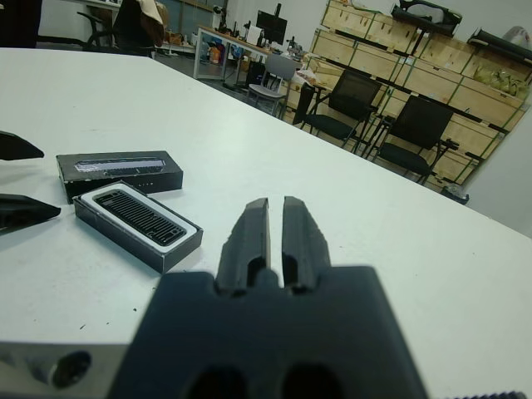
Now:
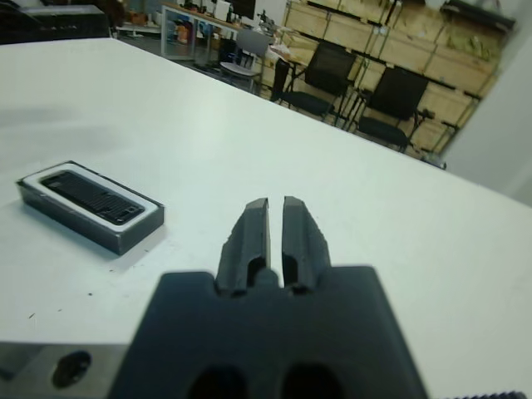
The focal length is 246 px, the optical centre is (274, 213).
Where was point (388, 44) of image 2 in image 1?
[414, 73]
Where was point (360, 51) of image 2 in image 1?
[385, 79]
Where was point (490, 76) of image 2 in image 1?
[516, 110]
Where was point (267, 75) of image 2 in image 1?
[292, 98]
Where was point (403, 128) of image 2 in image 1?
[425, 156]
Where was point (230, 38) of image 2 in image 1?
[259, 61]
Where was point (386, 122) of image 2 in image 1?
[407, 149]
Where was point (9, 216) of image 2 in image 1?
[64, 229]
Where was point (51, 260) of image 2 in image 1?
[101, 274]
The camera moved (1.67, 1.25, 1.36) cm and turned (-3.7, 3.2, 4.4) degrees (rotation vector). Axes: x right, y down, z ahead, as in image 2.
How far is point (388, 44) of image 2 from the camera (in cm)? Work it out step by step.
Same point in image 1: (414, 73)
Lens distortion: small
Corrected for the turn = (414, 73) rotated by (3.7, -3.2, -4.4) degrees = (390, 46)
Shift in x = 390 − 388 = 2 px, too small to triangulate
Depth ≈ 229.7 cm
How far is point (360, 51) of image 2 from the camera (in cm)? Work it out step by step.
Same point in image 1: (385, 79)
Lens distortion: small
Corrected for the turn = (385, 79) rotated by (3.7, -3.2, -4.4) degrees = (362, 53)
Shift in x = 362 − 360 = 2 px, too small to triangulate
Depth ≈ 242.1 cm
